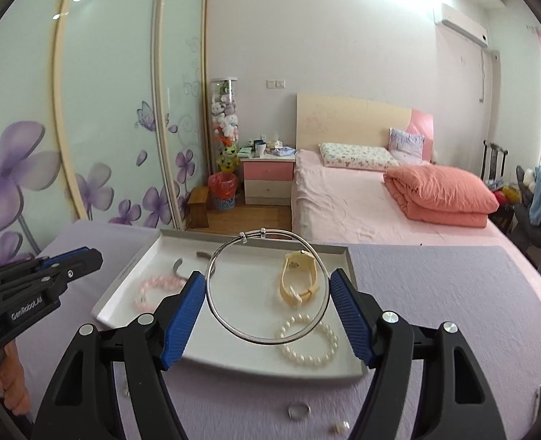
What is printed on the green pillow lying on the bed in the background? The pillow on the bed isn't green; it is a pale colour with a small pattern.
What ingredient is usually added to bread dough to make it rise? Yeast
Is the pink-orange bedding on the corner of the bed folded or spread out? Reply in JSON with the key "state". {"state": "folded"}
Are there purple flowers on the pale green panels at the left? Yes, there are.
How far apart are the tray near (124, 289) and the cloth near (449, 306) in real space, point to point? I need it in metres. I'd say 0.50 meters.
